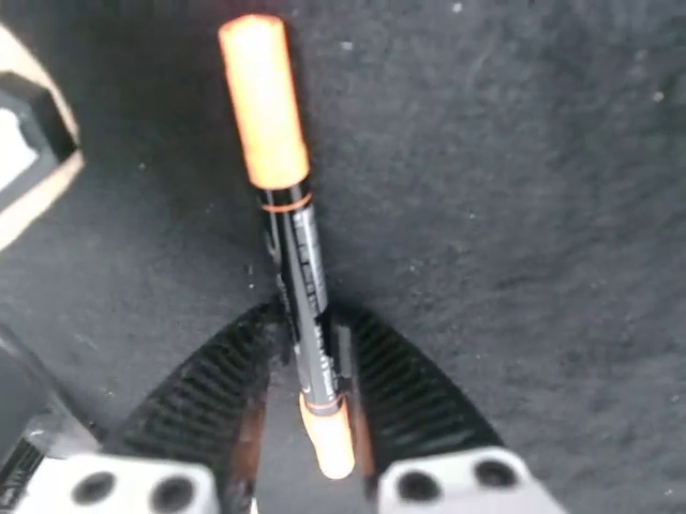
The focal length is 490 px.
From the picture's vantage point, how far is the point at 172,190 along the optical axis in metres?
0.105

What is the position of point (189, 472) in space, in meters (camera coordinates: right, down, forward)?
(-0.024, 0.035, 0.078)

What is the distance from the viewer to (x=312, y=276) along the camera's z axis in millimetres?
107

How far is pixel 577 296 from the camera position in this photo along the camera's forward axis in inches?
4.03

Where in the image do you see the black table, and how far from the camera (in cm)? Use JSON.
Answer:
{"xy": [513, 214], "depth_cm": 9.2}

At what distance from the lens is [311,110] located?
8.7 centimetres

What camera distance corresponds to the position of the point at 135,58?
87 mm

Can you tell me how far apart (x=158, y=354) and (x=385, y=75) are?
0.109 metres

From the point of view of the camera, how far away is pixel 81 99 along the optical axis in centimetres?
9.4

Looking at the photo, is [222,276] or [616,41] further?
[222,276]

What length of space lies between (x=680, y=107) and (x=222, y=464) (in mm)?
94

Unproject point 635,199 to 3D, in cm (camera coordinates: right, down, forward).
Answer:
(5.3, -0.9, 8.6)

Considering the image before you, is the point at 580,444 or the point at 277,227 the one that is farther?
the point at 580,444

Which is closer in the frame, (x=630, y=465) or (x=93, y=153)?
(x=93, y=153)

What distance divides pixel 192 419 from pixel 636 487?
0.464 ft

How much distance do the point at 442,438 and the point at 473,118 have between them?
5.6 cm

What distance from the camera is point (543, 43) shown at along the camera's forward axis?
7.2cm

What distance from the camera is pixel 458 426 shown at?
0.090 metres

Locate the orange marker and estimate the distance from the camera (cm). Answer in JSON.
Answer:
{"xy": [291, 240], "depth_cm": 10.2}
